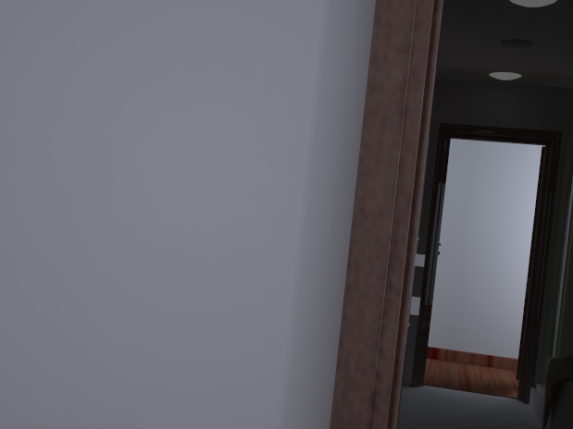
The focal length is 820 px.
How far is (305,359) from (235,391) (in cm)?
12

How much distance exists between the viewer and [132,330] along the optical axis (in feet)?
4.24

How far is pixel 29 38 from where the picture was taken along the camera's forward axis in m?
1.34

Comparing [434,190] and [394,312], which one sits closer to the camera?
[394,312]

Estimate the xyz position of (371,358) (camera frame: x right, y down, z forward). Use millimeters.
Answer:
(120, 204, 1167)

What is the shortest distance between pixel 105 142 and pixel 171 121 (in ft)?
0.38

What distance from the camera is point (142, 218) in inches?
50.9

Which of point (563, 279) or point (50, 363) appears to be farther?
point (563, 279)

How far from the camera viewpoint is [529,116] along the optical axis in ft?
12.2

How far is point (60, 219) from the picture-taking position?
1.32 metres

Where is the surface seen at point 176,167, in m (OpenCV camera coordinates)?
(-0.17, -0.07, 1.29)

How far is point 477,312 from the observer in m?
3.75

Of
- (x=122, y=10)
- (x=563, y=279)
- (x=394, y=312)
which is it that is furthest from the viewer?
(x=563, y=279)

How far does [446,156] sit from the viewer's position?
3.80 metres

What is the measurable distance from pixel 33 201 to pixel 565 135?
2902 mm

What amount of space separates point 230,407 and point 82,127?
0.51m

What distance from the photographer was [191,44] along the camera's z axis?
1.29m

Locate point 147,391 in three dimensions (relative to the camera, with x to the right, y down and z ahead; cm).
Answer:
(-22, 28, 128)

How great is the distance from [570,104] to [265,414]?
2.88 metres

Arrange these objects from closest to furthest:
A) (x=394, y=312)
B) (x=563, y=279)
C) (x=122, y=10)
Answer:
1. (x=394, y=312)
2. (x=122, y=10)
3. (x=563, y=279)

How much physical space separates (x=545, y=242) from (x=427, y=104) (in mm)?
2689

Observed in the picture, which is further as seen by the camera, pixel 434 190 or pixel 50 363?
pixel 434 190

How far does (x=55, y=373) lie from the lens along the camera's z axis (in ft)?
4.31
